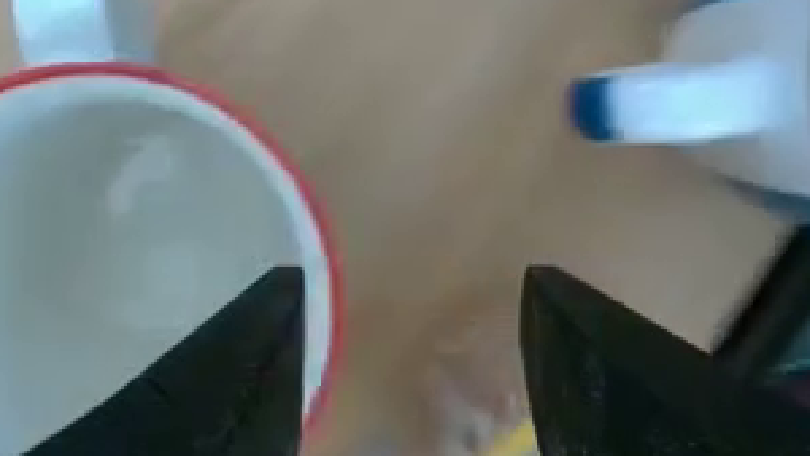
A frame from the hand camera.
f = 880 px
1. Compared with the red-rimmed white ceramic mug, which side edge of the frame is the white handle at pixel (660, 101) farther from, left or right?
left
2. If the arm picks up objects in order from the right of the image to the left, which does it grab first, the white handle or the red-rimmed white ceramic mug?
the white handle
